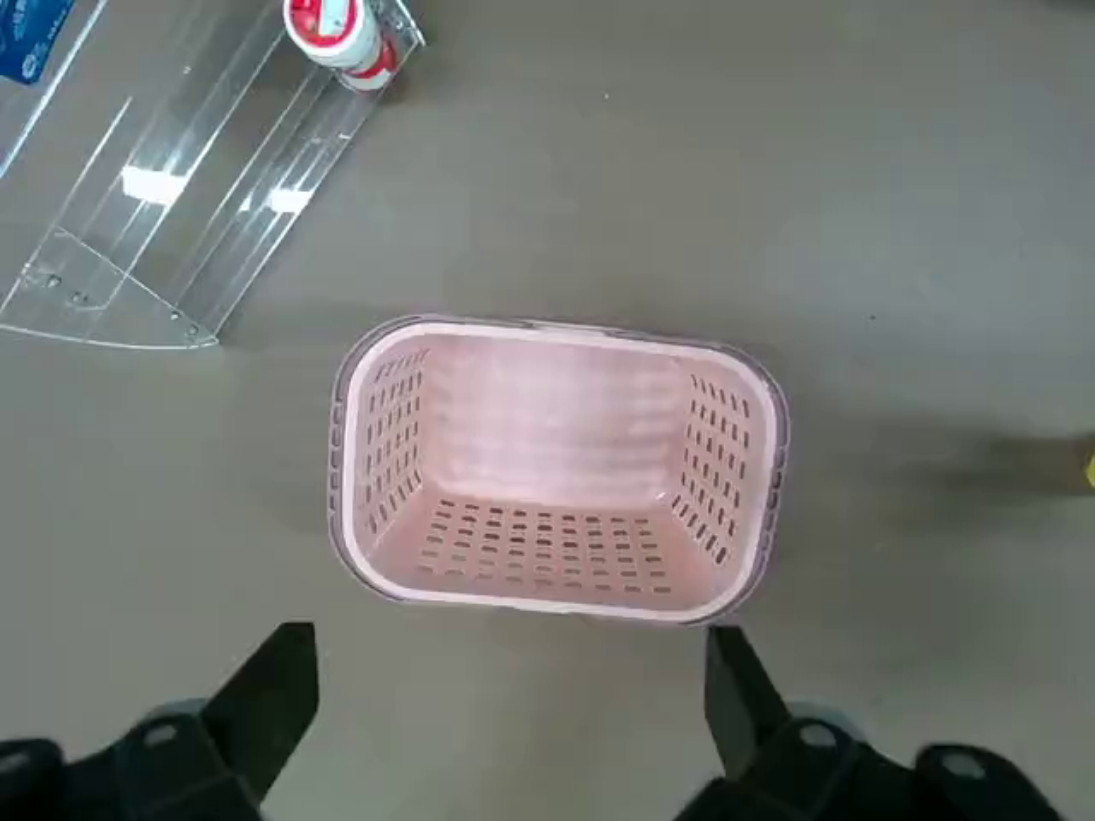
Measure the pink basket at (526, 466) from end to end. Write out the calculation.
True size ≈ 29.7 cm
Opposite edges: (333, 450), (779, 487)
Apparent size = √((779 − 333)² + (487 − 450)²) = 448 px
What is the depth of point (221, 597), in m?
0.642
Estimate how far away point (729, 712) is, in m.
0.117
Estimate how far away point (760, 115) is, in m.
0.558
